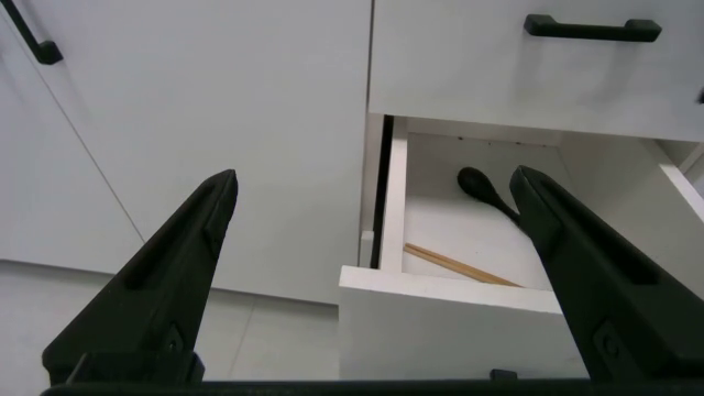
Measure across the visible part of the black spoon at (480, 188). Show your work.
Real size ≈ 11.5 cm
Endpoints: (461, 169), (515, 224)
Size in the image = sqrt((515 - 461)^2 + (224 - 169)^2) = 77 px
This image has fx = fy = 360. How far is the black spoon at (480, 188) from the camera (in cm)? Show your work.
Depth = focal length * real size / size in the image = 360 * 11.5 / 77 = 53.8 cm
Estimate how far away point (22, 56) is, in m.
0.41
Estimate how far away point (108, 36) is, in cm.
38.1
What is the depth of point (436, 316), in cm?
27.0
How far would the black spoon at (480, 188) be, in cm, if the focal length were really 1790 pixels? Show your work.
Depth = focal length * real size / size in the image = 1790 * 11.5 / 77 = 267.3 cm
